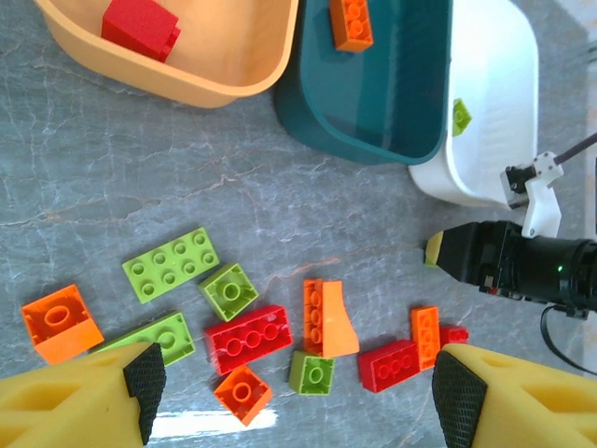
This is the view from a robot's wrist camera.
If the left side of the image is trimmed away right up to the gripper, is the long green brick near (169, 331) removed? Yes.
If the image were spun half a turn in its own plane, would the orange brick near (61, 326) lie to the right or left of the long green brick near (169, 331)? Right.
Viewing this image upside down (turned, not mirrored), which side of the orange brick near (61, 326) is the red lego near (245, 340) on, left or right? Left.
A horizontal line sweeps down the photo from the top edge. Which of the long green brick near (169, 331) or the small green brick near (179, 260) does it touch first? The small green brick.
